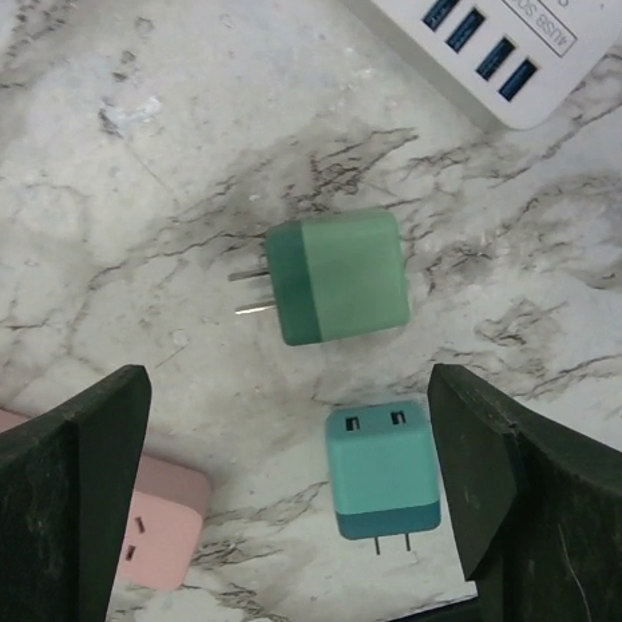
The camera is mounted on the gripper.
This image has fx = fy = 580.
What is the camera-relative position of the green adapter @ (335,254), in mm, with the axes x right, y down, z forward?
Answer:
(6, -17, 193)
